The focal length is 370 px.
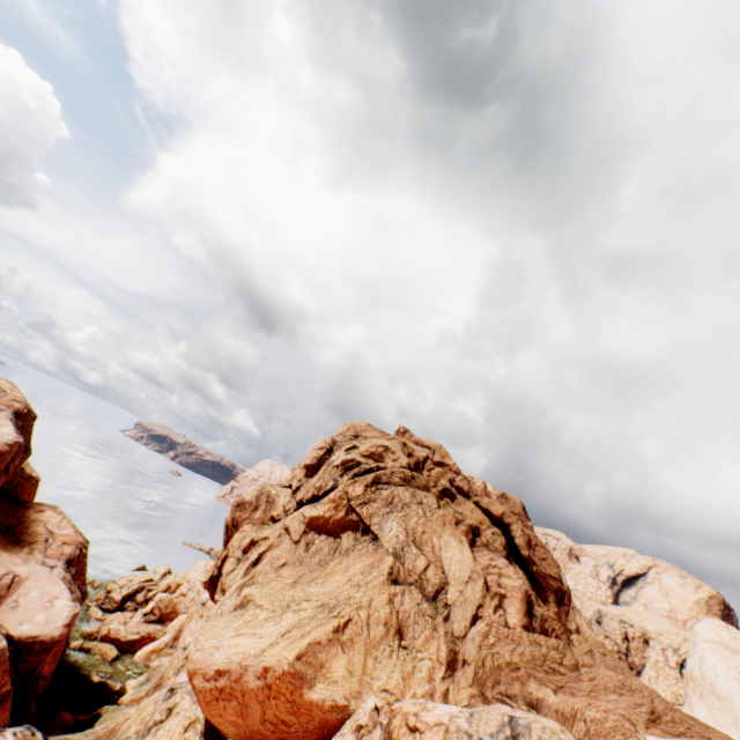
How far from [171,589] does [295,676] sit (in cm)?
4693

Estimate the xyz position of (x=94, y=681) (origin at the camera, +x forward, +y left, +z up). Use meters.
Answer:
(37.97, 28.30, -31.98)

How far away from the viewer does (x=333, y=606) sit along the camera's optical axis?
85.5 ft

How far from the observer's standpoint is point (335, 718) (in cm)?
2195

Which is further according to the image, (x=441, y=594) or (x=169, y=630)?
(x=169, y=630)

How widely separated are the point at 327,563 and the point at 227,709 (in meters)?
10.5

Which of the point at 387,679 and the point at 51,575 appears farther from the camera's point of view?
the point at 51,575

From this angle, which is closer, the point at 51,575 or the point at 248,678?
the point at 248,678

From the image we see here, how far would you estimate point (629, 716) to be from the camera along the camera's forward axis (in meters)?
19.0

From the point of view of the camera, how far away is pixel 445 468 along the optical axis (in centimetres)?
4062

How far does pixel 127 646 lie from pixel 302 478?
115ft

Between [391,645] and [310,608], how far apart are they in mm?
6050

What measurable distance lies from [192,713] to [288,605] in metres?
8.34

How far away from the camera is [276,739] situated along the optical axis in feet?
72.7

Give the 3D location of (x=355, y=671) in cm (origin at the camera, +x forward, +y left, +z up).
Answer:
(2348, 92, -1912)

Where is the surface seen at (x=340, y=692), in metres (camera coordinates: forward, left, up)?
(22.62, 1.80, -19.69)

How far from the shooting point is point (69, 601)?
95.8ft

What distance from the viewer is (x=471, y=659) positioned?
26.8 meters

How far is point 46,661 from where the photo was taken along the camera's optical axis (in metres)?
27.5

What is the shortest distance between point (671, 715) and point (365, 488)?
2291 cm

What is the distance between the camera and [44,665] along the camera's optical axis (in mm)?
27422

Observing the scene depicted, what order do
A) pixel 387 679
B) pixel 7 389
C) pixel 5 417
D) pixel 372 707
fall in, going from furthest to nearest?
pixel 7 389 → pixel 5 417 → pixel 387 679 → pixel 372 707

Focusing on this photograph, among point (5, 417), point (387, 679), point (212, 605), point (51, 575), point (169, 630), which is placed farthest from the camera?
point (169, 630)
